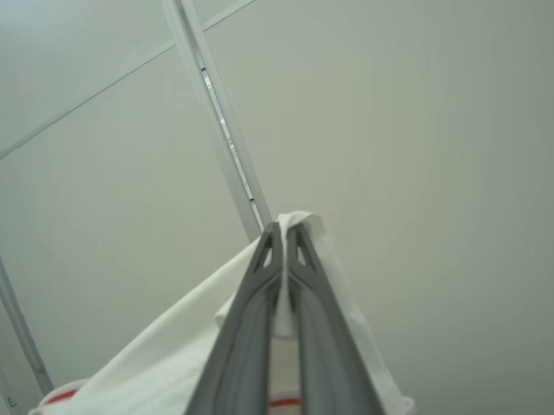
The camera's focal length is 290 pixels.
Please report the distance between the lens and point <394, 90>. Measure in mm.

Approximately 523 millimetres

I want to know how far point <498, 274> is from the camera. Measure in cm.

Approximately 53.5 centimetres

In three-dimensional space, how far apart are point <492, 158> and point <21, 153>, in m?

Approximately 1.106 metres

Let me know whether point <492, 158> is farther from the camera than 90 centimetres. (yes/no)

No

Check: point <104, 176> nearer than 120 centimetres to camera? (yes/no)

Yes

